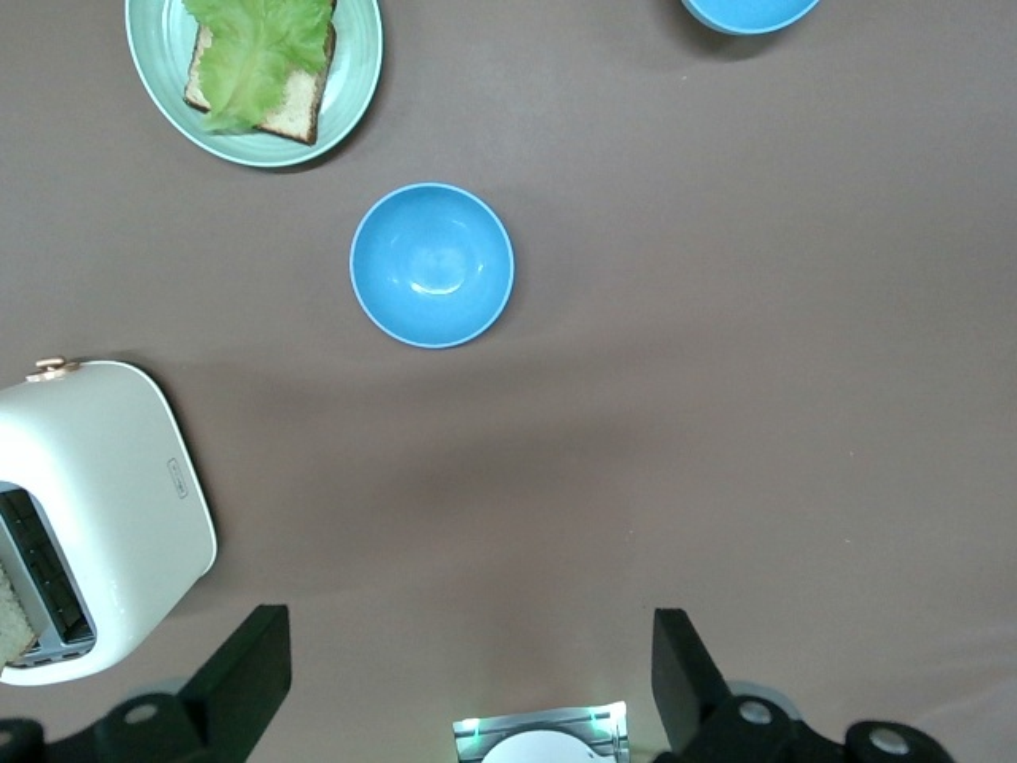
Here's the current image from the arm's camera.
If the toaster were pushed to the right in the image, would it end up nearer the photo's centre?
yes
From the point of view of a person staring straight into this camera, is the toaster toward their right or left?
right
